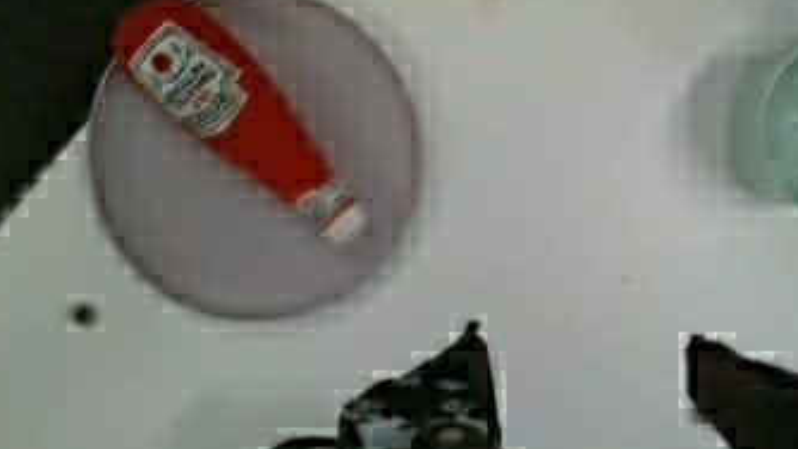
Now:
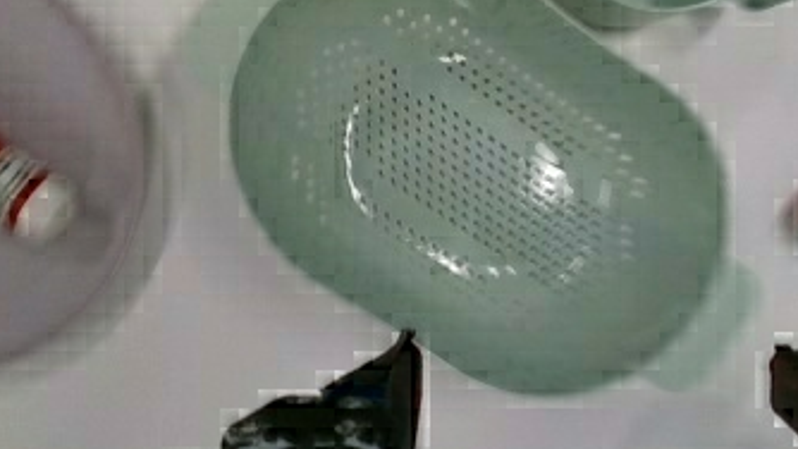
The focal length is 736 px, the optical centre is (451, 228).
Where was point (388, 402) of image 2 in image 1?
on the gripper
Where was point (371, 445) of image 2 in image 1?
on the gripper
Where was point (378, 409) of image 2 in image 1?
on the gripper
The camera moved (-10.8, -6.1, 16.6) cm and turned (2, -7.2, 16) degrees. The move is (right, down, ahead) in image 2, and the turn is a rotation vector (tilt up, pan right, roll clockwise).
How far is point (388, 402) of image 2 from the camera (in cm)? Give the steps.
In image 1: it moves with the camera, so can't triangulate
Estimated depth ≈ 12.1 cm
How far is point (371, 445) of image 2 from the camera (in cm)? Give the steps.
In image 1: it moves with the camera, so can't triangulate
Estimated depth ≈ 10.6 cm
